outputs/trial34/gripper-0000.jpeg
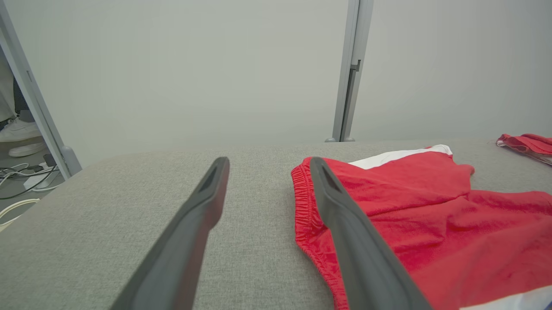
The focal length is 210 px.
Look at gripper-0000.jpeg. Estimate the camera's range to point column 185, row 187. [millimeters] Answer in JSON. {"result_mm": 324}
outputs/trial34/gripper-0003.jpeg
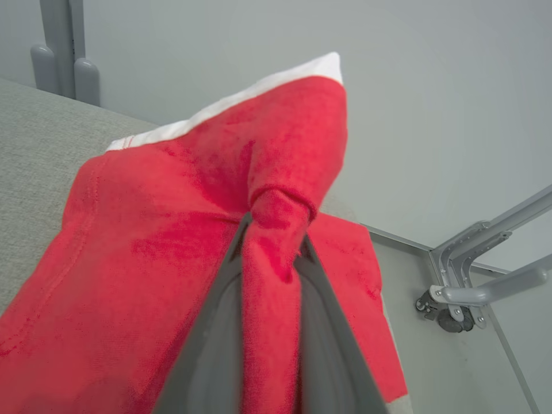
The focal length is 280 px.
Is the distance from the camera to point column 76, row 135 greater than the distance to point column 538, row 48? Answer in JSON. {"result": false}
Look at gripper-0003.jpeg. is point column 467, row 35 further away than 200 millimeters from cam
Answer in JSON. {"result": true}
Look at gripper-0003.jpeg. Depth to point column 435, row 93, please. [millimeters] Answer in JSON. {"result_mm": 527}
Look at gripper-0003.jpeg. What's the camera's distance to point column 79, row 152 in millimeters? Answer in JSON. {"result_mm": 215}
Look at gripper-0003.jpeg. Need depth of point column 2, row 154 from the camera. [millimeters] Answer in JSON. {"result_mm": 186}
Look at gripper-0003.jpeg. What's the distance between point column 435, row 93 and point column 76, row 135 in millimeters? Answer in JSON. {"result_mm": 574}
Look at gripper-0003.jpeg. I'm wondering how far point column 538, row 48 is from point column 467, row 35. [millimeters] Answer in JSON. {"result_mm": 117}
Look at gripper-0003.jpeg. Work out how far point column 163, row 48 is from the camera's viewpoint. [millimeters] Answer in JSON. {"result_mm": 465}
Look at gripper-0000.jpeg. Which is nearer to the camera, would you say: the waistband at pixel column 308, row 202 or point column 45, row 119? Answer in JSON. {"result": "waistband at pixel column 308, row 202"}
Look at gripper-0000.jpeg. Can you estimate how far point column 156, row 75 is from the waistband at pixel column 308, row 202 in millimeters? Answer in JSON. {"result_mm": 664}
